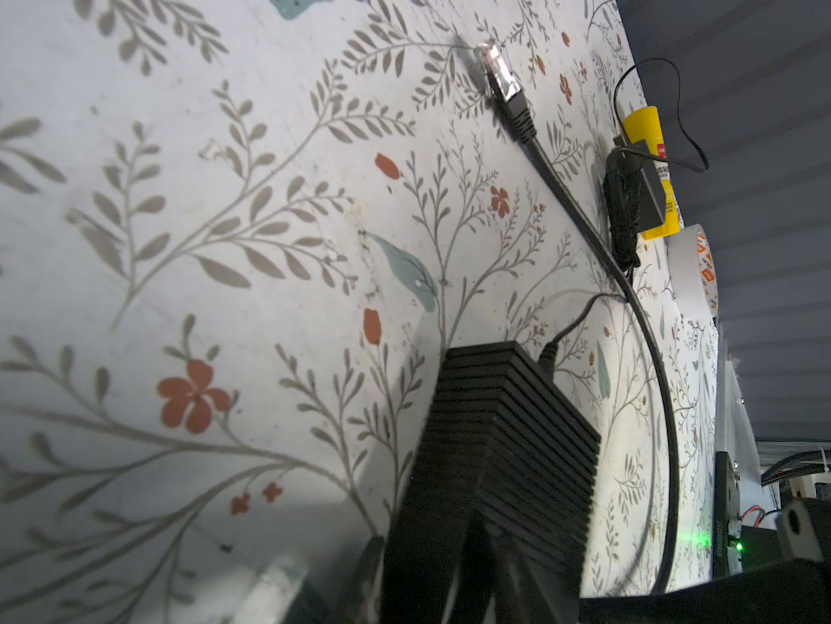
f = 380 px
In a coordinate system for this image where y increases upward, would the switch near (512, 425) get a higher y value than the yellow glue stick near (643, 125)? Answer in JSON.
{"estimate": "no"}
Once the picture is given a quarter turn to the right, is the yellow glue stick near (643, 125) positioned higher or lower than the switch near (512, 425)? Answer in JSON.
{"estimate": "lower"}
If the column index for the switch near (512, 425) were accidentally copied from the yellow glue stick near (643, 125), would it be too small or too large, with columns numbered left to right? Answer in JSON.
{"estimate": "too large"}
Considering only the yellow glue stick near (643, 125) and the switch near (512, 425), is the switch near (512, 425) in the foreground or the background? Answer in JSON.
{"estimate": "the foreground"}
